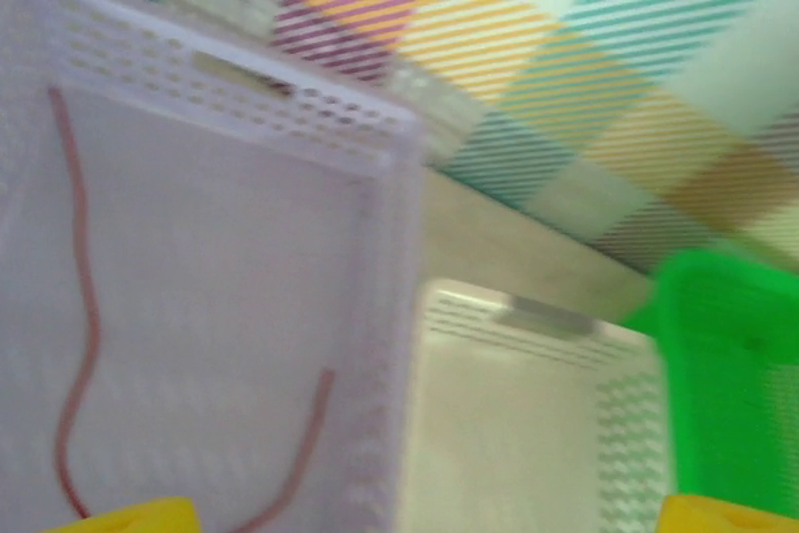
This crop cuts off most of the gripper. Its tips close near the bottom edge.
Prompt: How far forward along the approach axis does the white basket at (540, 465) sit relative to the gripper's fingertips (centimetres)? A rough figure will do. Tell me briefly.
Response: About 27 centimetres.

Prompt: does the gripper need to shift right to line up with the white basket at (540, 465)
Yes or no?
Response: Yes

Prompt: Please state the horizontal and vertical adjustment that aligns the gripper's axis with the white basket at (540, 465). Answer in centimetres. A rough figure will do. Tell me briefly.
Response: Move 10 centimetres to the right and 22 centimetres down.

